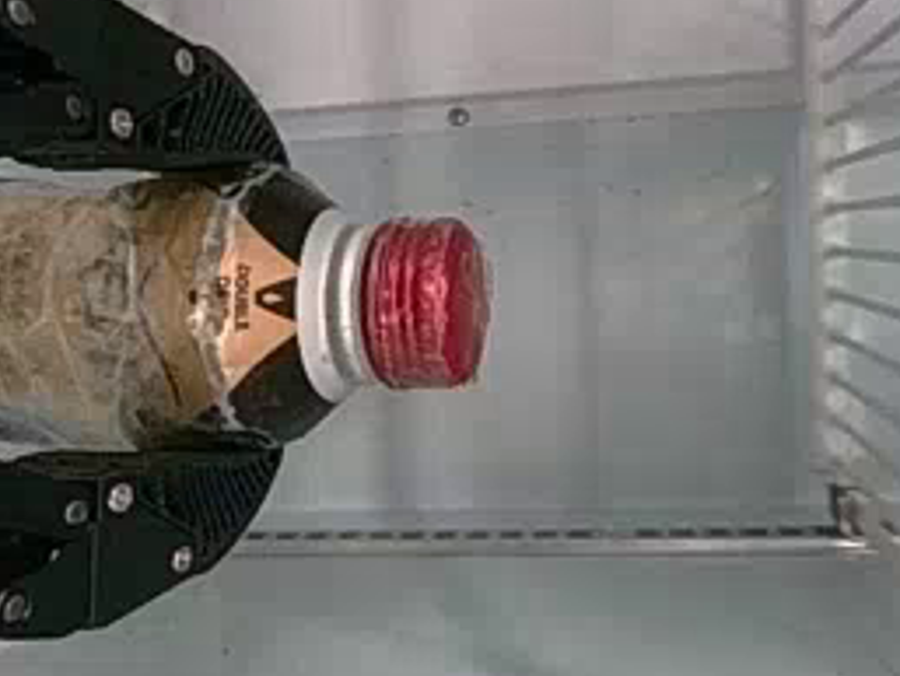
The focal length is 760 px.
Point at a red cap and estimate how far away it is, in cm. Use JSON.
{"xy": [425, 299], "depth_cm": 15.0}
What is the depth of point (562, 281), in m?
0.348
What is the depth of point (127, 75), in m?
0.132
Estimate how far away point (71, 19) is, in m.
0.121
